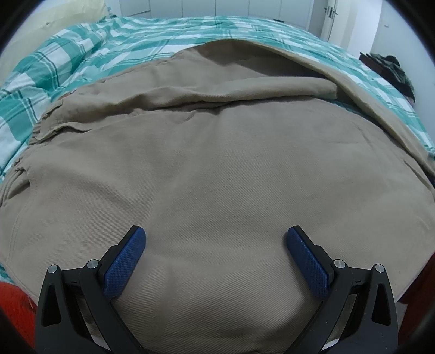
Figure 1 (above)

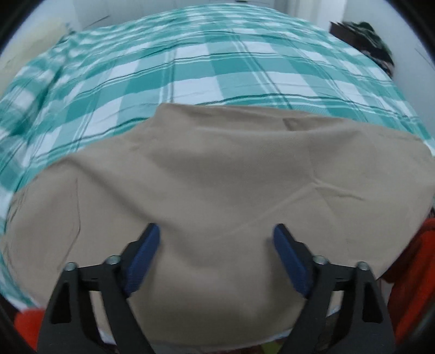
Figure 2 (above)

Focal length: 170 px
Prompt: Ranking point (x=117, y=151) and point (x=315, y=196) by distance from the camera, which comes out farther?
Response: point (x=117, y=151)

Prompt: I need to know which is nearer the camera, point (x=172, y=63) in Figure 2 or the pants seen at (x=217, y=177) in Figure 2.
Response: the pants seen at (x=217, y=177) in Figure 2

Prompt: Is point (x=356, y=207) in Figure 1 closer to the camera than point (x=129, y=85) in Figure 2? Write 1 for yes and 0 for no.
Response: 1

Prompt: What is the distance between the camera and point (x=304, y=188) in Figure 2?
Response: 0.150 meters

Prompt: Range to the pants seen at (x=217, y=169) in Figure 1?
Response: 0.129 meters

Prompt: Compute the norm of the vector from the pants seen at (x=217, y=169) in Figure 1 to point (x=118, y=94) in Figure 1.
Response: 0.206 meters

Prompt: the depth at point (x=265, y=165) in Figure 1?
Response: 0.130 meters

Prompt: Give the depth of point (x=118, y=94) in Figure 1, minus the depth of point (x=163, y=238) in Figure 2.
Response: 0.070 meters

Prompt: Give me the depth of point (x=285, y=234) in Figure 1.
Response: 0.101 meters

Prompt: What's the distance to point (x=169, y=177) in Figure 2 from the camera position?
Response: 0.162 meters

